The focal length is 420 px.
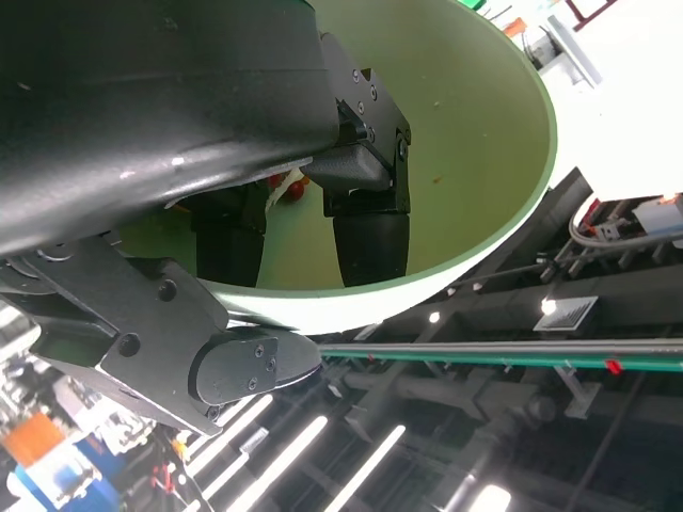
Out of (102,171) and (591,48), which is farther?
(591,48)

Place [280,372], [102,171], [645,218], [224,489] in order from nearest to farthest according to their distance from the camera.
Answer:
[102,171] → [280,372] → [645,218] → [224,489]

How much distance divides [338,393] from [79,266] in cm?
574.5

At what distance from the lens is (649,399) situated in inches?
120.53

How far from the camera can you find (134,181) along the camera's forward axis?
0.219ft

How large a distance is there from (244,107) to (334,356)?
20.631 ft

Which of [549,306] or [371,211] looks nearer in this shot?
[371,211]

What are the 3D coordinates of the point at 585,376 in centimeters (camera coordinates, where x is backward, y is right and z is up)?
(-350.2, 200.8, -101.0)

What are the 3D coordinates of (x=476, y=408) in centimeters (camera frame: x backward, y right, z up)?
(-390.0, 119.9, -142.0)

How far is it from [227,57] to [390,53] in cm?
17.8

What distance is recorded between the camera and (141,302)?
0.085 m

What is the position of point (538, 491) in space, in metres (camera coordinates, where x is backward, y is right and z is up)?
(-3.067, 1.412, -1.747)

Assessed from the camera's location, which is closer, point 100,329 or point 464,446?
point 100,329

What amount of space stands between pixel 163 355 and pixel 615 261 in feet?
16.344

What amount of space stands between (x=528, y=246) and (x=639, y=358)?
8.240ft

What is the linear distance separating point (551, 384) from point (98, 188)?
13.740 ft

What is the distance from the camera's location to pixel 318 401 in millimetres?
5629

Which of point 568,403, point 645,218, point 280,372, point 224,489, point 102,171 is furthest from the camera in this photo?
point 224,489

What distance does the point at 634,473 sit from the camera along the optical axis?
2.773m

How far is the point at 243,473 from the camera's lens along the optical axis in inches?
201.42

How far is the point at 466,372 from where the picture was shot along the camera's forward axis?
442.9 cm

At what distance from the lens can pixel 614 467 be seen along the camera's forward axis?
2869 mm

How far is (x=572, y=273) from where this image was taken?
14.581 feet
